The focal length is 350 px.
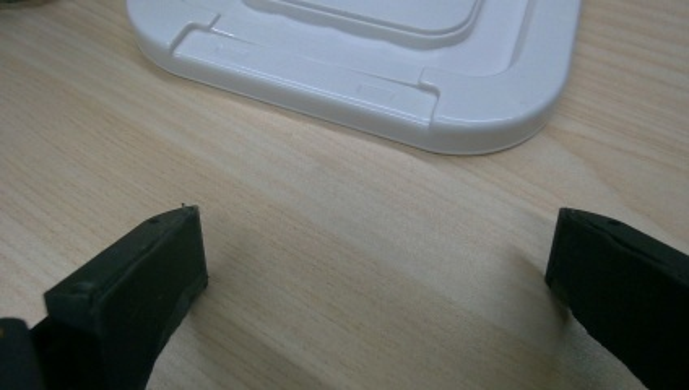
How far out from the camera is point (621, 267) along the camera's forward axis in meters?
0.064

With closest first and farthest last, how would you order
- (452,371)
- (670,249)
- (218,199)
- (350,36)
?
(670,249), (452,371), (218,199), (350,36)

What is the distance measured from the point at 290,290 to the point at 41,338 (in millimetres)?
55

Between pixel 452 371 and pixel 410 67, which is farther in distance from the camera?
pixel 410 67

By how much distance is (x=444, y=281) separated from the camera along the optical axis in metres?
0.096

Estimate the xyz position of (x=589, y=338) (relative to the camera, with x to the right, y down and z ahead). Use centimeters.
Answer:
(6.2, 3.7, 8.9)

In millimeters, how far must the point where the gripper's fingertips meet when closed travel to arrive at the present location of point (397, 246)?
15

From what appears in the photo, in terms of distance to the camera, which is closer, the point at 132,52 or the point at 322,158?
the point at 322,158

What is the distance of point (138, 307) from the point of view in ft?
0.192

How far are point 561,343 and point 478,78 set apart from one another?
80mm

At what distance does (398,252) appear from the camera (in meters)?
0.100

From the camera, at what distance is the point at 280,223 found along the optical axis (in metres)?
0.104

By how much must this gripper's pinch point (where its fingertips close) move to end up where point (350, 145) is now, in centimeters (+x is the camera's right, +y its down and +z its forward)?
(-0.7, -2.3, 0.4)

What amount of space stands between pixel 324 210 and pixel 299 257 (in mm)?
16

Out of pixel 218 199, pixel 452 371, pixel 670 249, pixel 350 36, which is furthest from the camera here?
pixel 350 36

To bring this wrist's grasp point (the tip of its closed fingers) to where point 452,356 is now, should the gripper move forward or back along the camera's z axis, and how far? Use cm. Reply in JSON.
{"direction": "back", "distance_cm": 2.5}

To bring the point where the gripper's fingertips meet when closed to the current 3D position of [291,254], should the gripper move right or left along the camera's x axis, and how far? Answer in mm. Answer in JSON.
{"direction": "left", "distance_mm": 24}

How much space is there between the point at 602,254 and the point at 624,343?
1.7cm

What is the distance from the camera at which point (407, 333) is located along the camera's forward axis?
0.090 m

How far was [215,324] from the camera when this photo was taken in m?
0.091

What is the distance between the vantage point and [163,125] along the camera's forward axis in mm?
121

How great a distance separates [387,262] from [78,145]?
0.357 feet

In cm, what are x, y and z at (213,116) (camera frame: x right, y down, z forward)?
(-4.5, -2.7, 12.3)

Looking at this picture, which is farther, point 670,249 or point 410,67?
point 410,67

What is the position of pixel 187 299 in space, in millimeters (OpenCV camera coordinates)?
(-33, 22, 75)

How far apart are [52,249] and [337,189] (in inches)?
3.31

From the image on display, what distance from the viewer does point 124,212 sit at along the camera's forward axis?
106 millimetres
